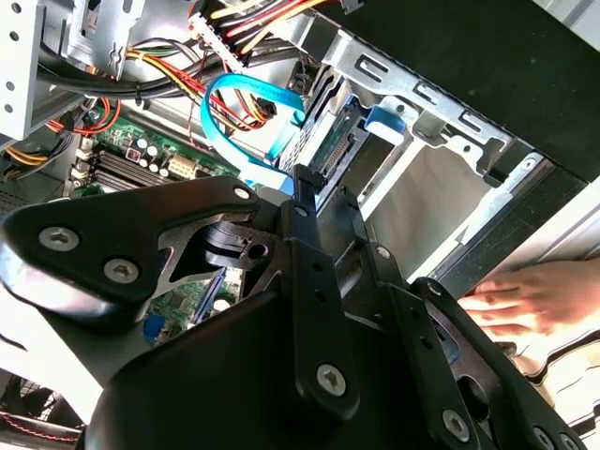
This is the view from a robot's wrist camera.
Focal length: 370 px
**Question:** Need depth of the spot at pixel (495, 14) from the camera. [m] Leave out the unit.
**Answer:** 0.117

**Question:** Could you estimate how far the spot at pixel (506, 149) is from the camera in m? Leave out the unit.
**Answer:** 0.150

**Question:** Give the 3D distance separating the spot at pixel (25, 110) and the spot at pixel (390, 320). [m] Leave out the unit.
**Answer:** 0.162

